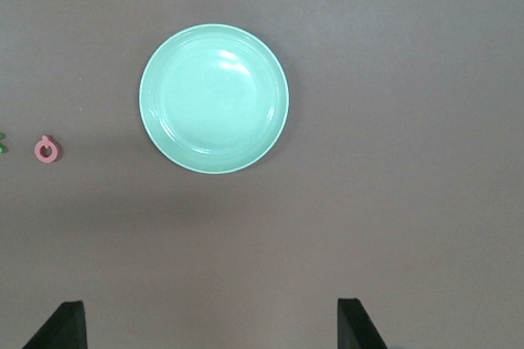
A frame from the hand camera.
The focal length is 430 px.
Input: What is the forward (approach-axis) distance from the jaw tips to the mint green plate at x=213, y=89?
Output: 0.435 m
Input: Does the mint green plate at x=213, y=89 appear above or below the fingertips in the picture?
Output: above
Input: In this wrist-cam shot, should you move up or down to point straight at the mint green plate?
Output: up
